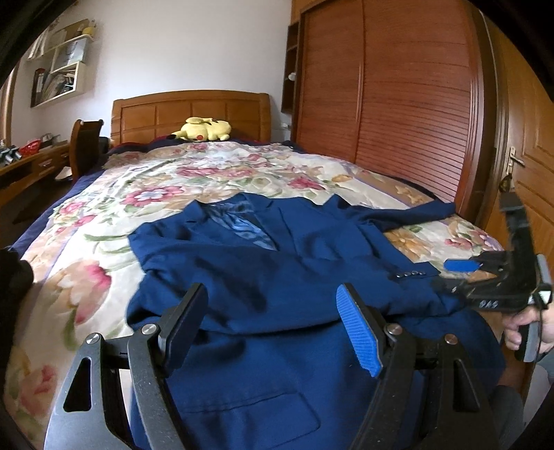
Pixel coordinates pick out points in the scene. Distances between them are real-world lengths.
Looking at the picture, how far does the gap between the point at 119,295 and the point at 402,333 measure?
0.313 metres

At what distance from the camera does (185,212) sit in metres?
0.431

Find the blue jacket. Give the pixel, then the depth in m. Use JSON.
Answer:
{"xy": [277, 277], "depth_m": 0.277}

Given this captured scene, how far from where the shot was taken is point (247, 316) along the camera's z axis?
21.4 cm

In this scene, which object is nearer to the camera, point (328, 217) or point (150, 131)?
point (328, 217)

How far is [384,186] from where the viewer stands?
697 mm

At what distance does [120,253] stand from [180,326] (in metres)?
0.337

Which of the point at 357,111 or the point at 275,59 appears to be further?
the point at 275,59

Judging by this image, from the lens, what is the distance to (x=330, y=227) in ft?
1.365

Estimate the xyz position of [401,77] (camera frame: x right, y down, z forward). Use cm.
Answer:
(62.1, -73.8, 67.2)

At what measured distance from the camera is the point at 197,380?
0.454ft

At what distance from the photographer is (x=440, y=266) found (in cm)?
32.7

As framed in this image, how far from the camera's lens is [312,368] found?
157 mm

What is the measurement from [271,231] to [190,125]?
4.514 ft

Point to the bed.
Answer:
(87, 277)

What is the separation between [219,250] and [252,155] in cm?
107.8

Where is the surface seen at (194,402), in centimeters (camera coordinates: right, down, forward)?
(-6.0, 13.2, 11.8)

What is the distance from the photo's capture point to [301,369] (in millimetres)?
158

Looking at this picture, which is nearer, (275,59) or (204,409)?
(204,409)
